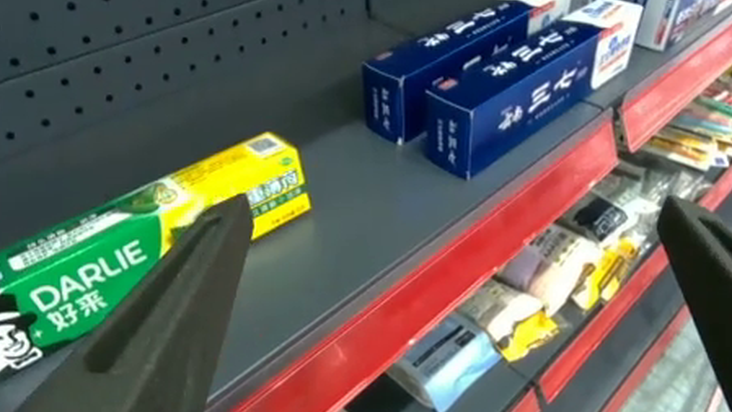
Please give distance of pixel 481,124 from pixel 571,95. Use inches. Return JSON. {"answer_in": 4.7}
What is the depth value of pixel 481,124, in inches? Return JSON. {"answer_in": 13.4}
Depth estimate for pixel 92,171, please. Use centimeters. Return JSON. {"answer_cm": 42.4}
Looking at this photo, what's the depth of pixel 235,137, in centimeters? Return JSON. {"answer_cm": 43.8}
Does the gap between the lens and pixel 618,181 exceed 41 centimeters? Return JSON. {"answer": true}
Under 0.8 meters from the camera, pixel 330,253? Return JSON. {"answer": true}
